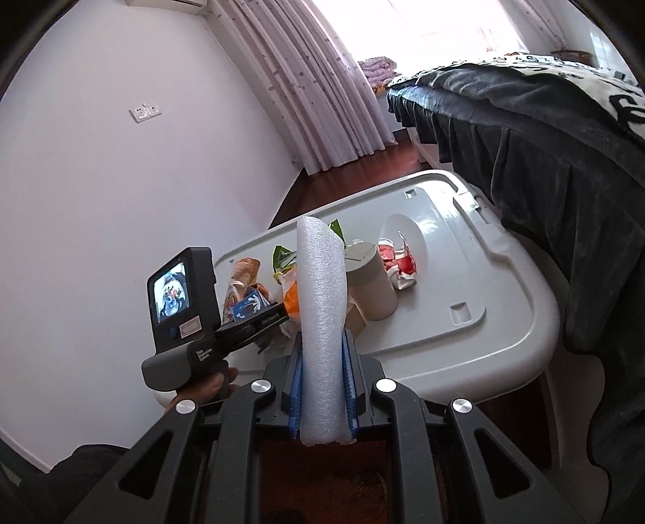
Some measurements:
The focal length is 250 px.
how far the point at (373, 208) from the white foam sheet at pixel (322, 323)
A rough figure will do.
40 cm
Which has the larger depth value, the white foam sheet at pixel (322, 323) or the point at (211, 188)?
the point at (211, 188)
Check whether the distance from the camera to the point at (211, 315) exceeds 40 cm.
no
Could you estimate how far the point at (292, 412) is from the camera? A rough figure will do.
7 cm
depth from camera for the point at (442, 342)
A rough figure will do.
22 cm
